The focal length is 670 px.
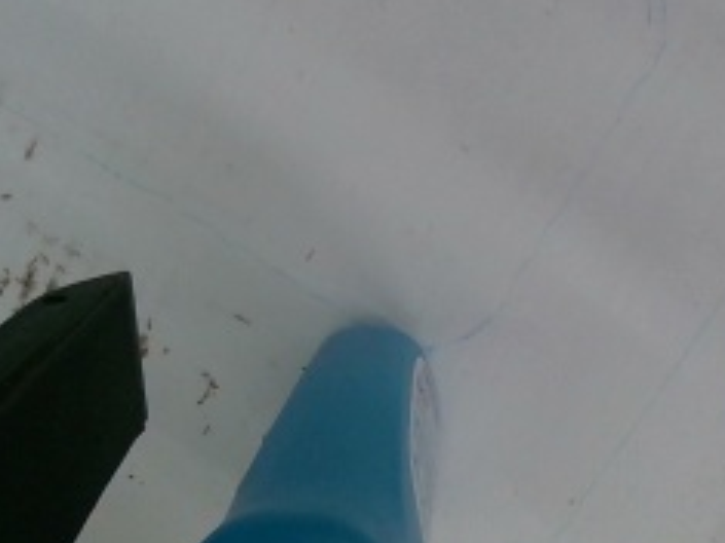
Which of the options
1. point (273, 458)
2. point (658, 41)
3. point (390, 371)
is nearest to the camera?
point (273, 458)

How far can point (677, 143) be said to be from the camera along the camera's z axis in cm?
25.1

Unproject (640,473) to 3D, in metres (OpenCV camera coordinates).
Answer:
(0.113, 0.082, 0.270)

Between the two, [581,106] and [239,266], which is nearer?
[581,106]

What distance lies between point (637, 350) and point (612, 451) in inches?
1.71

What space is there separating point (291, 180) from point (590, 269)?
0.406 ft

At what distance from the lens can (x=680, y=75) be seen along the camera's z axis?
247 millimetres

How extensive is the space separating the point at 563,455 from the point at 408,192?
124 mm

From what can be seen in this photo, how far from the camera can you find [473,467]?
0.278 m

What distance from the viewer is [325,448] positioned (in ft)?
0.520

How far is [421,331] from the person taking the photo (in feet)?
0.896

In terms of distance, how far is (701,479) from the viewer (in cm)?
26.7

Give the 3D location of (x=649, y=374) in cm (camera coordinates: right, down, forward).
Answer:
(11.5, 4.1, 26.4)

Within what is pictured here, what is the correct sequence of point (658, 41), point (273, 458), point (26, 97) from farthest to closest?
point (26, 97)
point (658, 41)
point (273, 458)

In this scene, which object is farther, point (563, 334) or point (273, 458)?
point (563, 334)

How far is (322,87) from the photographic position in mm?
264

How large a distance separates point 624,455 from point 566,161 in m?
0.121

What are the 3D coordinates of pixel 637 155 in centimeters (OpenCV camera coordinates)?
(10.6, -4.4, 25.3)

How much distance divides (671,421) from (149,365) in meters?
0.217

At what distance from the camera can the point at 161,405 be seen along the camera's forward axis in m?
0.291

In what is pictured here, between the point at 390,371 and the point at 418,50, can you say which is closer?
the point at 390,371

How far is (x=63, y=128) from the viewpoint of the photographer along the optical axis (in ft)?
0.915

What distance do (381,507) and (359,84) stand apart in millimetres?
173
